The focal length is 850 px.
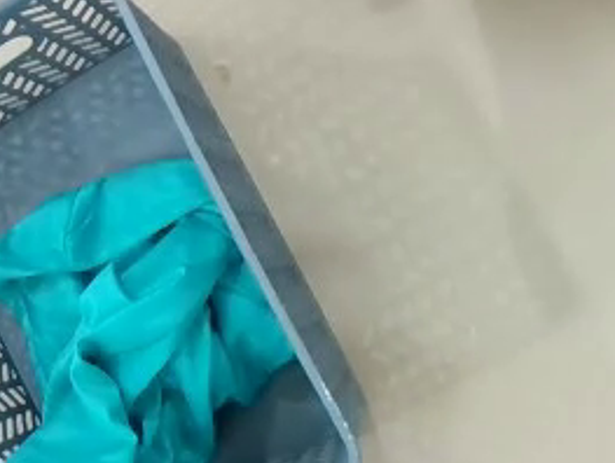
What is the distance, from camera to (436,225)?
50.0 centimetres

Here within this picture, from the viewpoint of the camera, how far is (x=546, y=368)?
48.8 centimetres

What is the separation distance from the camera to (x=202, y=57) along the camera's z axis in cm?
52.6

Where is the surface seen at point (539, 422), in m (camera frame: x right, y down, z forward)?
(0.139, 0.115, 0.488)

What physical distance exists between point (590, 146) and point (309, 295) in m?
0.19

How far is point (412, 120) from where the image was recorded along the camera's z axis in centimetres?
50.2

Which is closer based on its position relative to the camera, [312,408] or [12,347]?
[312,408]

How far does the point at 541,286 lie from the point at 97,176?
28.6 cm

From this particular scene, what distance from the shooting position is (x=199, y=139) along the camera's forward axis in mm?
415

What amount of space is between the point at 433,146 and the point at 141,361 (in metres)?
0.21

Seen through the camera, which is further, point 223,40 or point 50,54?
point 223,40

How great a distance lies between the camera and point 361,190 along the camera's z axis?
508 millimetres

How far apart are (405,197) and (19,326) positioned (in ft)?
0.88

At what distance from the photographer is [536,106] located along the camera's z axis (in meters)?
0.49

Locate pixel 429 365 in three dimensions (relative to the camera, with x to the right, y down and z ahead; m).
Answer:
(0.073, 0.081, 0.500)

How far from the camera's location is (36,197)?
53.9 cm

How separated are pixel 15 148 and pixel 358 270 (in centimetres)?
24.3

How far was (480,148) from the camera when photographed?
0.49m

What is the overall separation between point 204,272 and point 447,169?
0.16m

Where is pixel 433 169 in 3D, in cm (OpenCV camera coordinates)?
(7.5, -3.7, 50.0)
